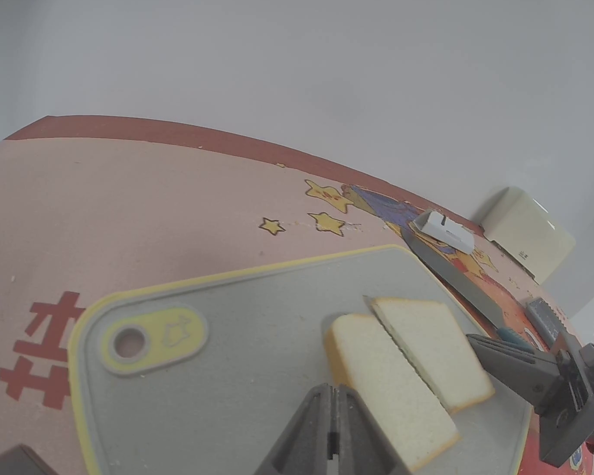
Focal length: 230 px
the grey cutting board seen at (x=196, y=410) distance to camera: 64 mm.
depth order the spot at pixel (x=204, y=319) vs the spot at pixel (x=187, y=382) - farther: The spot at pixel (x=204, y=319).
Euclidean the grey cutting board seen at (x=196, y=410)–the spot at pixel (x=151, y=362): 26 mm.
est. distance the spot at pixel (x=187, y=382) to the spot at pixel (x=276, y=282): 71 mm.
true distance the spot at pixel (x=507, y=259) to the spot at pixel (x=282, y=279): 597 mm.
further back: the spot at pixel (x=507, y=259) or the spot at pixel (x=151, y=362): The spot at pixel (x=507, y=259).
